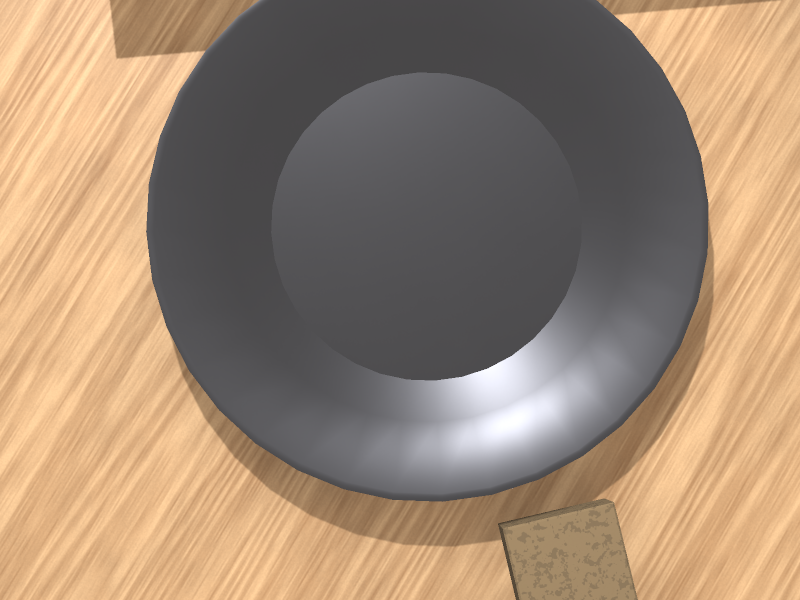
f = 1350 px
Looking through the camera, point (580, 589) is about 51.7 cm away.
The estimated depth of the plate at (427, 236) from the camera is 55.1 cm.
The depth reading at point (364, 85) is 55.6 cm.
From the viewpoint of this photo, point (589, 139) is 55.0 cm away.
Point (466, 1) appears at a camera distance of 54.7 cm.
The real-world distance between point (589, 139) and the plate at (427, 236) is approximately 7.7 cm.
